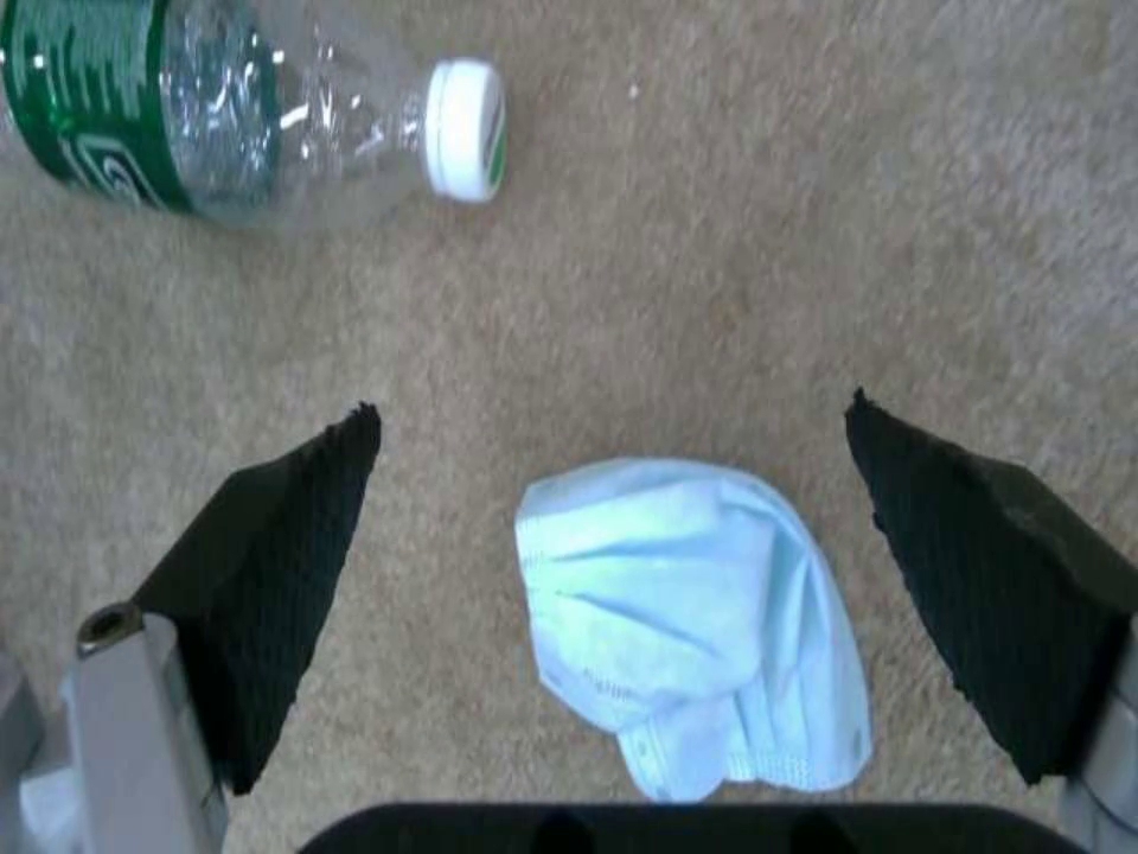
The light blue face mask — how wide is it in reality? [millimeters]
I'd estimate 105 millimeters.
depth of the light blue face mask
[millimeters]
Around 184 millimeters.
